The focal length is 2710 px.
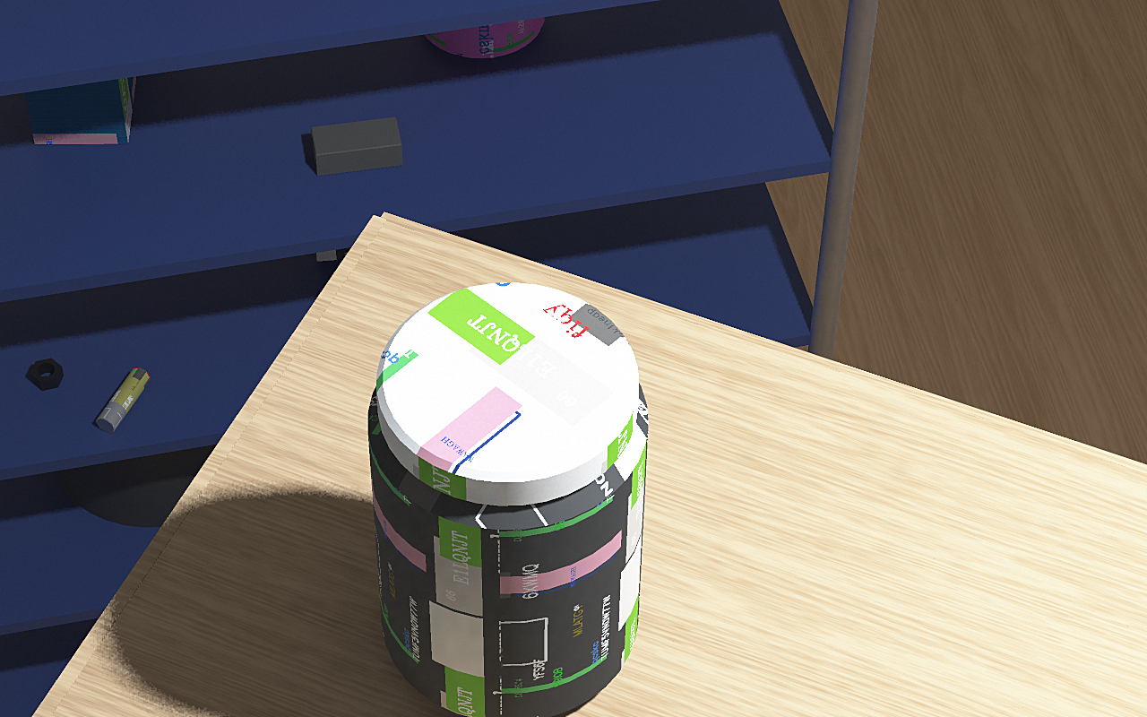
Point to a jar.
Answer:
(508, 499)

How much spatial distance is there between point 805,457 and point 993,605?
3.40 inches

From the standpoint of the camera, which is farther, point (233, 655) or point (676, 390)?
point (676, 390)

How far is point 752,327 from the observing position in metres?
1.91

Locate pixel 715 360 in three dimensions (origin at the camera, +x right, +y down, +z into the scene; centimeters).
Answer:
(5.1, 0.1, 97.6)

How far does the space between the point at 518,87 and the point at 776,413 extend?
891mm

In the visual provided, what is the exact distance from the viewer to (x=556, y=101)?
1.81 metres

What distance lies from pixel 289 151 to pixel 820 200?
826 millimetres

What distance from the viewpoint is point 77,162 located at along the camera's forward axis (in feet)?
5.81

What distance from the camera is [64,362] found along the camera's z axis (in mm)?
1885

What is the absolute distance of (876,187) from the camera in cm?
250.6

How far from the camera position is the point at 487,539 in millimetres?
795

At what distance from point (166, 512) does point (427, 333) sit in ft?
3.99

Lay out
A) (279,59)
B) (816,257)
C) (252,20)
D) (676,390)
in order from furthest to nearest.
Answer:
(816,257)
(279,59)
(252,20)
(676,390)

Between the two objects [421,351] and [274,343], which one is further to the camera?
[274,343]

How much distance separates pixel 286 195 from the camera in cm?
175.3

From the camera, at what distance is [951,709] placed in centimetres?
88.0

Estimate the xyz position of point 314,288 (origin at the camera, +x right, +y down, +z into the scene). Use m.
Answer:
(-0.184, -0.050, 1.934)
